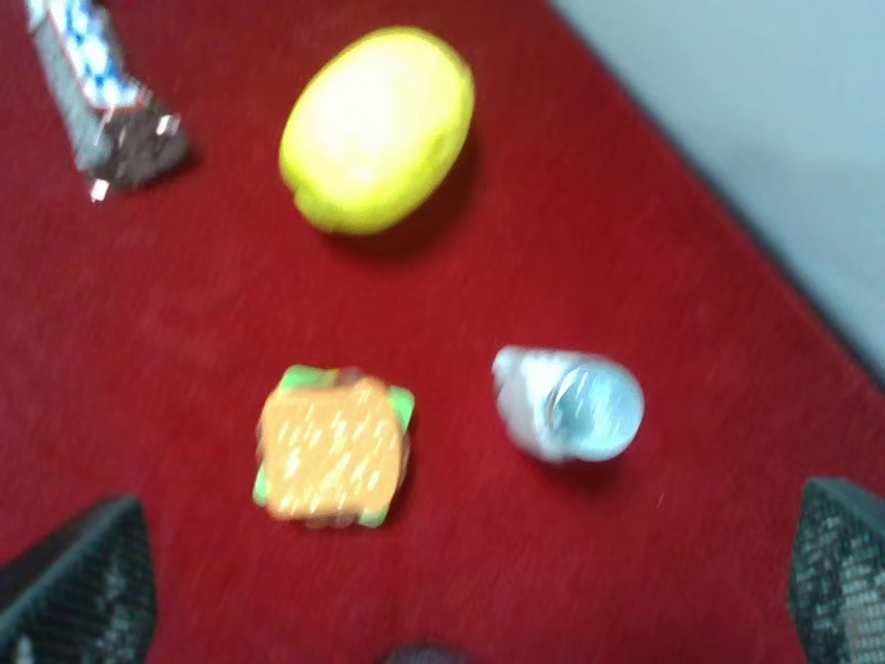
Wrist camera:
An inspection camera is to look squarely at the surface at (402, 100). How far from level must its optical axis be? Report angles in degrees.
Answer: 82
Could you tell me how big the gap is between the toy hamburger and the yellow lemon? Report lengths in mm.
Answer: 54
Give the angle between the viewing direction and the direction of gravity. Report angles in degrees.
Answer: 10
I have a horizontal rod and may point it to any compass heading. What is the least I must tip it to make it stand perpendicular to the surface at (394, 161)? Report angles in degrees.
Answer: 68
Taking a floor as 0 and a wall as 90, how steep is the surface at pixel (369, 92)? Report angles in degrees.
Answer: 23
